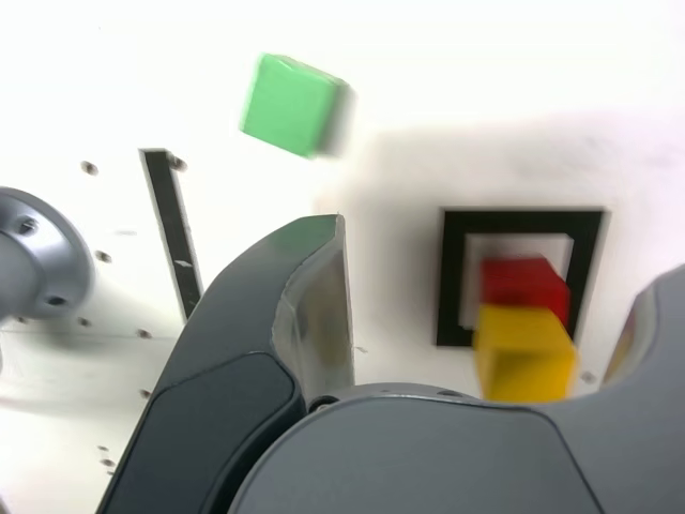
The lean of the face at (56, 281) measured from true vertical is 57 deg.
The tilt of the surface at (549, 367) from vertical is 87 deg.
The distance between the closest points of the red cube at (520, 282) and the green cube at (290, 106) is 4.8 in.
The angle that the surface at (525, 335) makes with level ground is 89 deg.
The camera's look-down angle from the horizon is 63 deg.
